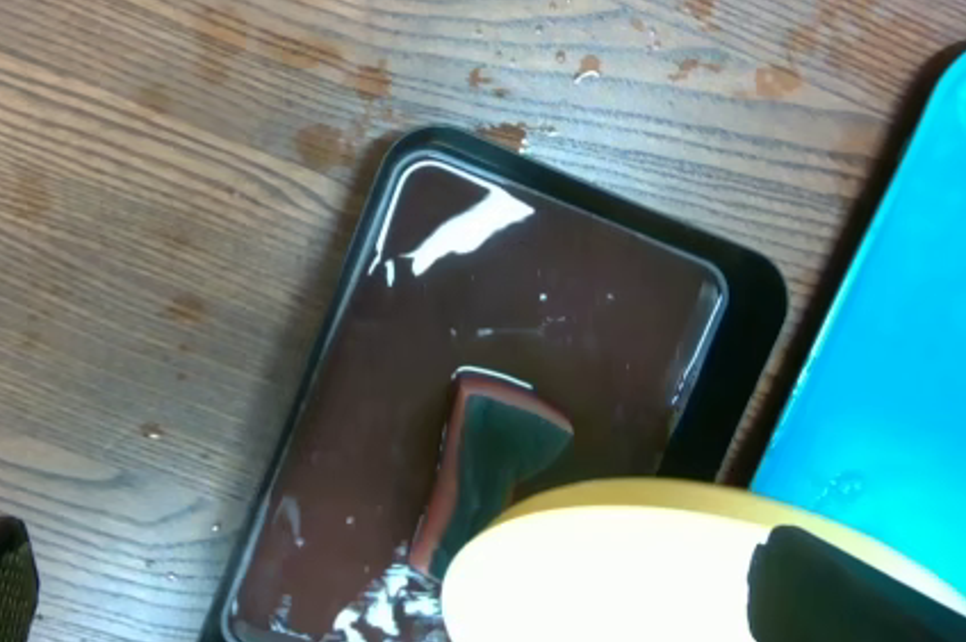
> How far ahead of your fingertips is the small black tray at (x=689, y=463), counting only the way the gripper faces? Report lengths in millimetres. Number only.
208
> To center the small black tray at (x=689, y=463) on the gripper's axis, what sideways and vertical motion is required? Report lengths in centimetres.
right by 13.9, down by 15.2
